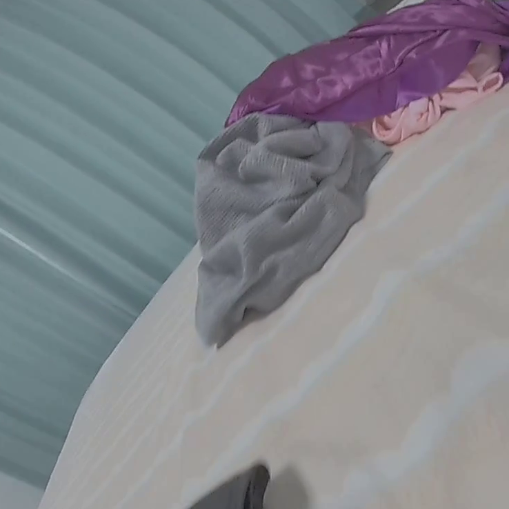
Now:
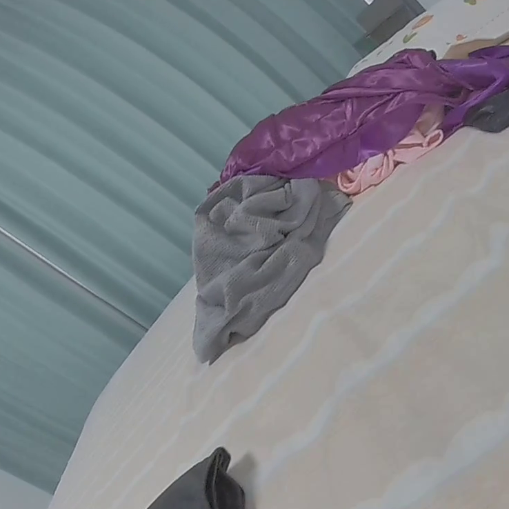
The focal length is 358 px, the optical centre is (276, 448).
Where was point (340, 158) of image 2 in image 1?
[375, 101]
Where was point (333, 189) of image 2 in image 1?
[367, 136]
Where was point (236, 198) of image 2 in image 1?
[251, 139]
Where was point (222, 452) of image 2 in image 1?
[261, 471]
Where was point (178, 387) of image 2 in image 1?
[178, 379]
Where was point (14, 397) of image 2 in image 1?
[2, 392]
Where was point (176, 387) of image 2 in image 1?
[176, 379]
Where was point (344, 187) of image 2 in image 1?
[380, 135]
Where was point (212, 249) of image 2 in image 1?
[222, 200]
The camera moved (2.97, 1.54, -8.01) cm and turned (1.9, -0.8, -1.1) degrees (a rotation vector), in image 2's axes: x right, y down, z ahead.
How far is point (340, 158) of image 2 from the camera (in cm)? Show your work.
Match in image 1: (375, 101)
Lens distortion: too large to triangulate
Depth by eye ≈ 33.2 cm
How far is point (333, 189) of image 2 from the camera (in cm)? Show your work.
Match in image 1: (367, 136)
Lens distortion: too large to triangulate
Depth by eye ≈ 35.1 cm
